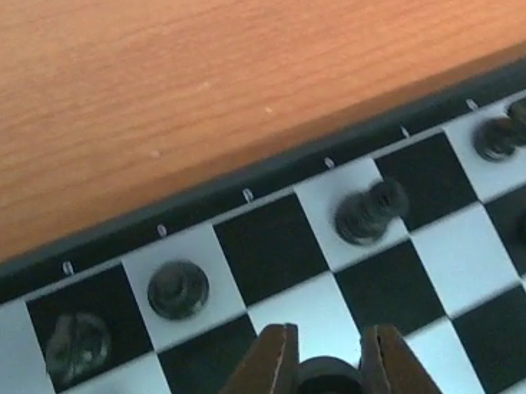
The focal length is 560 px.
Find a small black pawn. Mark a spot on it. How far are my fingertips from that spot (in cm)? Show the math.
Where the fingertips would meet: at (331, 362), depth: about 9.5 cm
Small black pawn: at (179, 285), depth: about 17.6 cm
Ahead = object depth - fingertip depth = 17.6 - 9.5 = 8.1 cm
Right of the fingertips: about -4.7 cm
Down from the fingertips: about 0.5 cm
Distance = sqrt(ahead^2 + right^2 + down^2) = sqrt(8.1^2 + (-4.7)^2 + 0.5^2) = 9.4 cm
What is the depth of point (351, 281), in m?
0.195
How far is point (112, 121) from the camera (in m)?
0.214
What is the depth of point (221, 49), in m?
0.230
